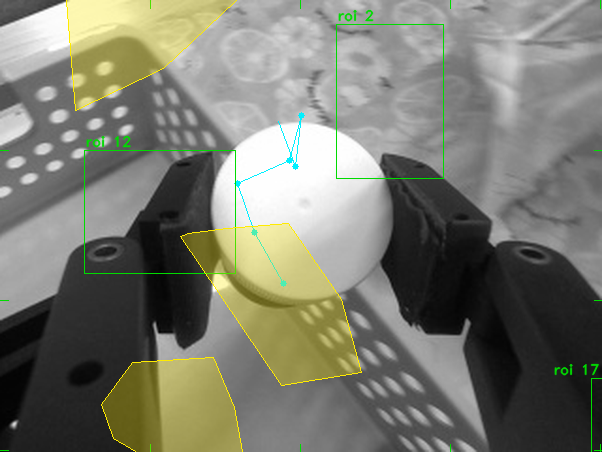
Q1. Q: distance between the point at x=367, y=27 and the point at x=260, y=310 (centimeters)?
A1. 24.2

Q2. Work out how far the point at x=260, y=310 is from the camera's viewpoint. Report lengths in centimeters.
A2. 22.7

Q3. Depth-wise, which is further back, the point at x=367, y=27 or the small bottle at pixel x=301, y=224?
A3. point at x=367, y=27

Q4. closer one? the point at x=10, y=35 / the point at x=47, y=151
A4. point at x=47, y=151

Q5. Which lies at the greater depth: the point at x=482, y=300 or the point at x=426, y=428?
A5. point at x=426, y=428

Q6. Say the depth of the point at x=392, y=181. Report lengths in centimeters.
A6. 9.7

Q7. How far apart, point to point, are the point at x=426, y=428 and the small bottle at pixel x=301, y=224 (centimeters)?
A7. 13.3

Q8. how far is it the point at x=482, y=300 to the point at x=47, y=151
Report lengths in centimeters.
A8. 21.6

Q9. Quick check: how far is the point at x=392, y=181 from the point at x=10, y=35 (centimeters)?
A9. 35.0

